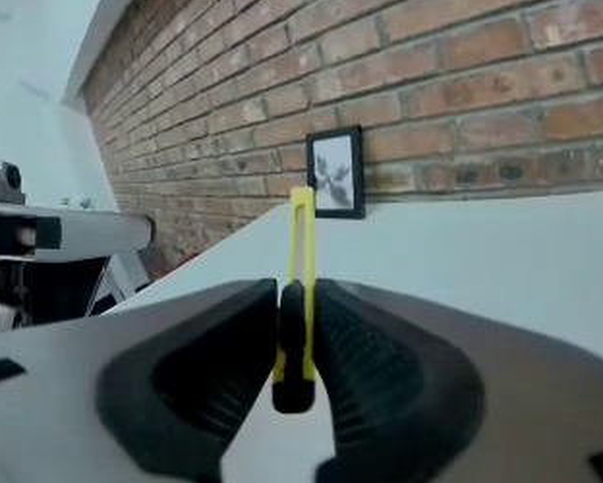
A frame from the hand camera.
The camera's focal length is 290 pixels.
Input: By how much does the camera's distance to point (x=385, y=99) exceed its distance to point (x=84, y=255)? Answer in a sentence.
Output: Compared with point (x=84, y=255), point (x=385, y=99) is farther from the lens by 22.4cm.
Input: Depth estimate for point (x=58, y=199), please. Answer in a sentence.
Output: The z-distance from the camera to point (x=58, y=199) is 151.5cm.
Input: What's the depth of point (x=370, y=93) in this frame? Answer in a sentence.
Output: Along the camera's viewing axis, point (x=370, y=93) is 40.2cm out.
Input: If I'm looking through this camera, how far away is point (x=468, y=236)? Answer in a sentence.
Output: The depth at point (x=468, y=236) is 33.2cm.
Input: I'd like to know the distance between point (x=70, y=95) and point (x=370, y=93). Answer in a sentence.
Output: Point (x=70, y=95) and point (x=370, y=93) are 182.5cm apart.
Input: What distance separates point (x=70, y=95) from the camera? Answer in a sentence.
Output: In this image, the depth of point (x=70, y=95) is roughly 129.4cm.
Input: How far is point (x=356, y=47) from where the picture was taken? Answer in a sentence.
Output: The depth at point (x=356, y=47) is 36.7cm.
